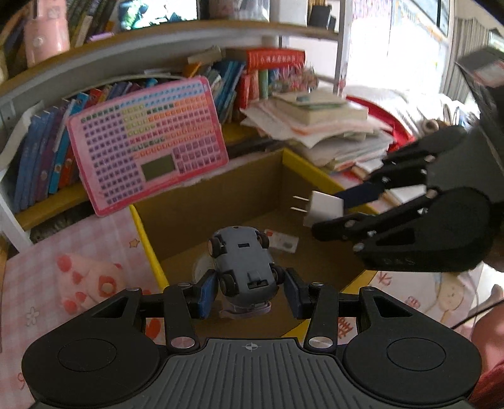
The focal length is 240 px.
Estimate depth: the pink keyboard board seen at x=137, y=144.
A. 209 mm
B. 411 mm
B
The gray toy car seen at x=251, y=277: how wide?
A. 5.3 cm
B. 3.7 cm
B
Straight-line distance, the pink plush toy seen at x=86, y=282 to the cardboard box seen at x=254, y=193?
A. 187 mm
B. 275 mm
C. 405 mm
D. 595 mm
B
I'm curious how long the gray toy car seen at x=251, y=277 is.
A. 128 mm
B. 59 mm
B
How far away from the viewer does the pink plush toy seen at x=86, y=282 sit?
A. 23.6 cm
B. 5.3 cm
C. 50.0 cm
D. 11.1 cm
A
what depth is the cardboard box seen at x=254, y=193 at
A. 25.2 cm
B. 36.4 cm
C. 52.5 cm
B
